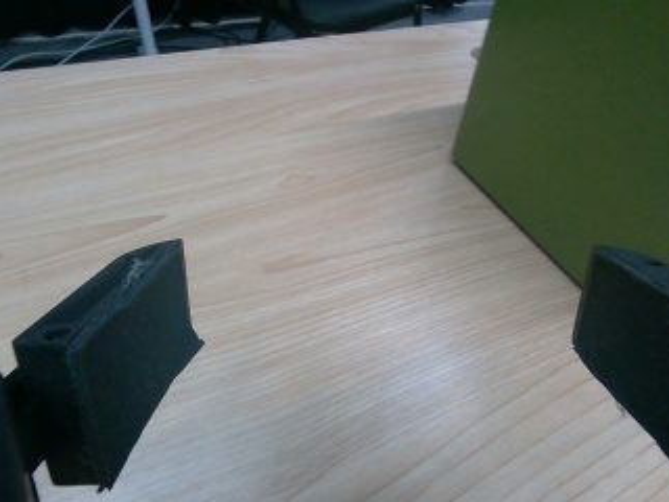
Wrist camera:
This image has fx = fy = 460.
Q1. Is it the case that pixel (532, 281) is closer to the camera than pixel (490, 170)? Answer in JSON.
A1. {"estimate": true}

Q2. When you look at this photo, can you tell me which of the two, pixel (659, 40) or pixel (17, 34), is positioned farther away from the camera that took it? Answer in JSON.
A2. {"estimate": "pixel (17, 34)"}

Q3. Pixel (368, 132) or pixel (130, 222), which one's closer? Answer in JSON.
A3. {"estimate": "pixel (130, 222)"}

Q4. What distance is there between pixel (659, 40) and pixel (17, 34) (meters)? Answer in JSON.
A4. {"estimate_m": 2.141}

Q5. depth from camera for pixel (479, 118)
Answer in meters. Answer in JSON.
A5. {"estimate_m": 0.245}

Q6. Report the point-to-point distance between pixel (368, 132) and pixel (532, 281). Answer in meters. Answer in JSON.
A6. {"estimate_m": 0.143}

